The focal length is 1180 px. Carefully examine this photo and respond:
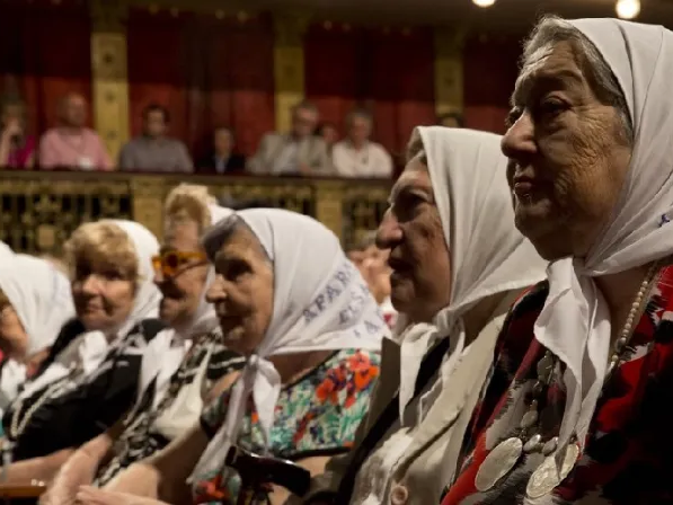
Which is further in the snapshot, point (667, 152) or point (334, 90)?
point (334, 90)

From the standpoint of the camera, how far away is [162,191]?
28.3 ft

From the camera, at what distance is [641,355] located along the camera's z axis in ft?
4.45

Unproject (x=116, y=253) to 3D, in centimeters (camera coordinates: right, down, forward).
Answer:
(-76, 0, 410)

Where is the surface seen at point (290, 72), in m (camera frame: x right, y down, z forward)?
(-0.41, -1.60, 10.51)

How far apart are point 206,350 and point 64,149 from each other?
594cm

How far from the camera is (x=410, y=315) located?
7.61 ft

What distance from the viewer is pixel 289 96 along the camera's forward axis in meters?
10.5

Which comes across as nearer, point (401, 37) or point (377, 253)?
point (377, 253)

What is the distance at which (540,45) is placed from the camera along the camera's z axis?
1587 mm

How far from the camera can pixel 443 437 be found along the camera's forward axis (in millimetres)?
2074

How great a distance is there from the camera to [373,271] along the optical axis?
202 inches

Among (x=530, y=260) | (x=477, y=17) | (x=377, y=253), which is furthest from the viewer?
(x=477, y=17)

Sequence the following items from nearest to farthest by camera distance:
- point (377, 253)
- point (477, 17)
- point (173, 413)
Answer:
point (173, 413), point (377, 253), point (477, 17)

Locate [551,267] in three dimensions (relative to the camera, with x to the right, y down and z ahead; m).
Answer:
(0.29, 0.02, 1.58)

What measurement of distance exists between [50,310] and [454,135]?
9.26 feet

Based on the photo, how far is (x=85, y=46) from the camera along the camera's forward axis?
32.8ft

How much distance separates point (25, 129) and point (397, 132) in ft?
11.3

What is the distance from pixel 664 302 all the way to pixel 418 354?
3.12 feet

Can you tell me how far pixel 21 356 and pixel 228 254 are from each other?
2111mm

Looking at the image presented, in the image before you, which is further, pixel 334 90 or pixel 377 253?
pixel 334 90

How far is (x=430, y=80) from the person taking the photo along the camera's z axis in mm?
10983

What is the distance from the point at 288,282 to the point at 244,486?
542 mm
